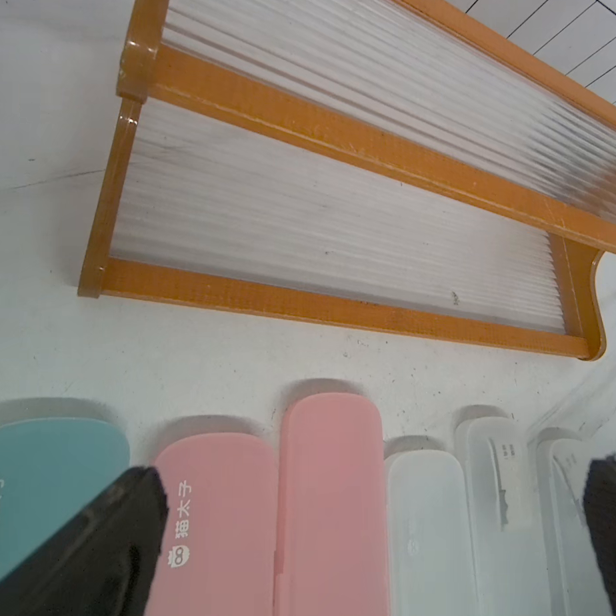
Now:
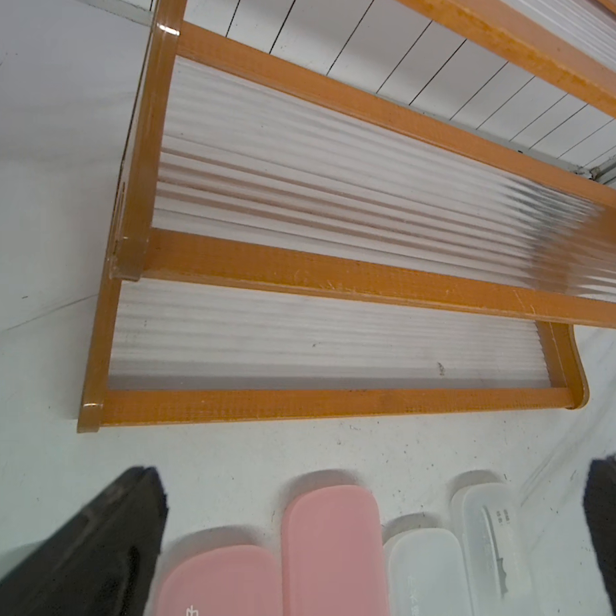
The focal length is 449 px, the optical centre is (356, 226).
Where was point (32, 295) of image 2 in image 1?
[39, 160]
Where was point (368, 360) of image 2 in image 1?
[380, 279]
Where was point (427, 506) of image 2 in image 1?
[431, 430]
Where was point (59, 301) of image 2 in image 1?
[66, 170]
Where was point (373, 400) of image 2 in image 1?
[383, 315]
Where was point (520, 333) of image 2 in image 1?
[538, 279]
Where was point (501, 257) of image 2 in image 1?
[534, 170]
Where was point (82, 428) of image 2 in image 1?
[82, 293]
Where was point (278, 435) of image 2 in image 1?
[283, 337]
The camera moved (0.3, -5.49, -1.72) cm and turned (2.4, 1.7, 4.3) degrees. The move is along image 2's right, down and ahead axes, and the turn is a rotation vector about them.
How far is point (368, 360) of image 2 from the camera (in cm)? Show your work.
Match in image 1: (380, 279)
Lens distortion: small, but non-square pixels can throw off triangulation
Depth by eye ≈ 40.6 cm
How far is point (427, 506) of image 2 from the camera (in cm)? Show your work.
Match in image 1: (431, 430)
Lens distortion: small, but non-square pixels can throw off triangulation
Depth by eye ≈ 38.7 cm
